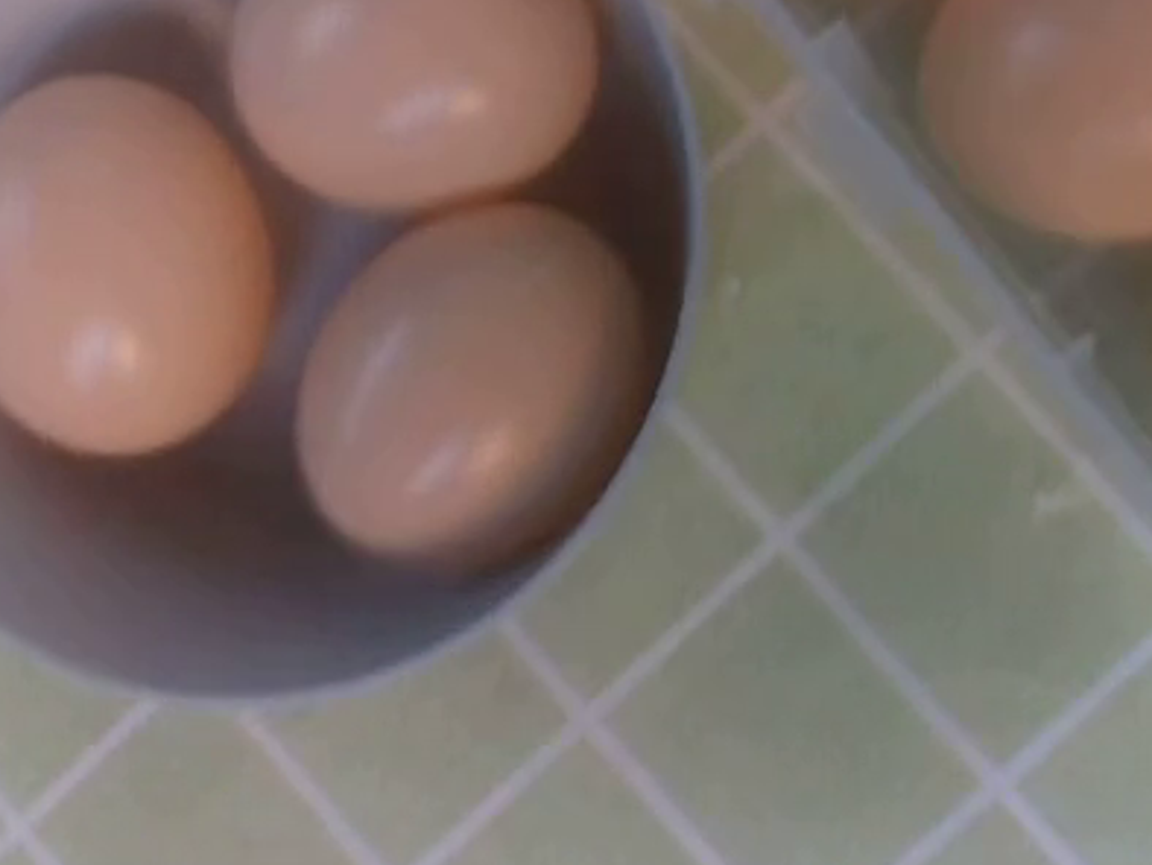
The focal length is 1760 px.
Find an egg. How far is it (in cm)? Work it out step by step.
Position in the image: (103, 238)
Opposite edges: (106, 77), (106, 454)
Size in pixels = 454 - 77 = 377 px
True size ≈ 5.3 cm
Depth = focal length × true size / size in pixels = 1760 × 5.3 / 377 = 24.7 cm
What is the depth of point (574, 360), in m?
0.24
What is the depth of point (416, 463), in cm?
23.6
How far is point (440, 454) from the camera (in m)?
0.23
